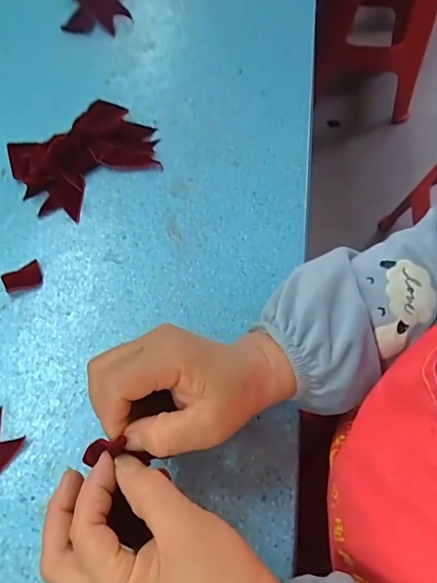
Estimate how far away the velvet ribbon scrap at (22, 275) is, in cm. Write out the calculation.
Edges: (4, 288), (41, 271)
Real size ≈ 3.7 cm
Size in the image = √((41 - 4)² + (288 - 271)²) = 41 px
Focal length ≈ 440 px
Depth = focal length · real size / size in the image = 440 · 3.7 / 41 = 39.7 cm
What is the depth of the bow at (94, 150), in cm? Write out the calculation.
Edges: (24, 195), (155, 131)
Real size ≈ 15.0 cm
Size in the image = √((155 - 24)² + (195 - 131)²) = 146 px
Depth = focal length · real size / size in the image = 440 · 15.0 / 146 = 45.2 cm
